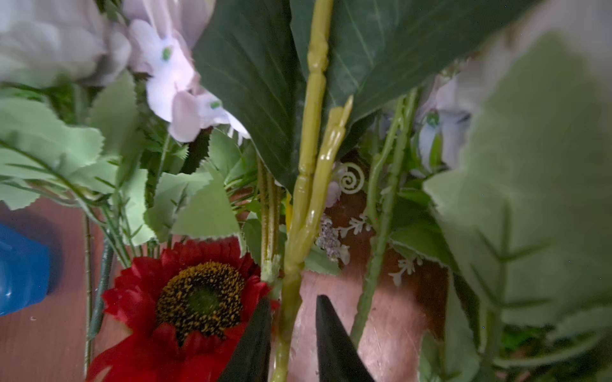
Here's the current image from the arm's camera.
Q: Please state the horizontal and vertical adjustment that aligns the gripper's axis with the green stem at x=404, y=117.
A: right 5.0 centimetres; up 7.1 centimetres
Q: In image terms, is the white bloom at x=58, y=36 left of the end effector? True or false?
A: true
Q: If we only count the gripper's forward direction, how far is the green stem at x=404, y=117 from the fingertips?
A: about 3.4 centimetres
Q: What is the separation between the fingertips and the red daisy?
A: about 6.1 centimetres
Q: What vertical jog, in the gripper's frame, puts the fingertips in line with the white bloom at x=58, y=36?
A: up 9.7 centimetres
